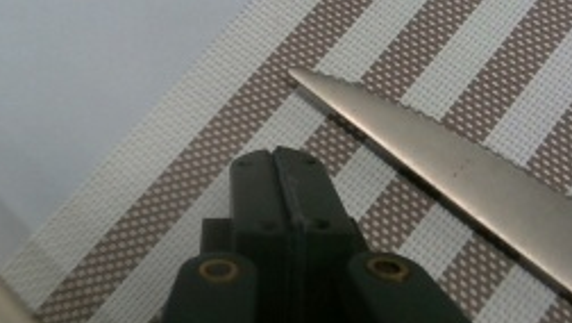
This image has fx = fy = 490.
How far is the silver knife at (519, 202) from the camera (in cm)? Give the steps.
True span ~ 2.0 cm
Endpoints: (490, 242), (538, 178)
Apparent span = sqrt((538 - 490)**2 + (242 - 178)**2) = 80 px
Distance = focal length * true span / apparent span = 490 * 2.0 / 80 = 12.2 cm
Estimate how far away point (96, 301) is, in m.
0.12
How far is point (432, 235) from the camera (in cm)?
11.8
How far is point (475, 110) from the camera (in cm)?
12.5
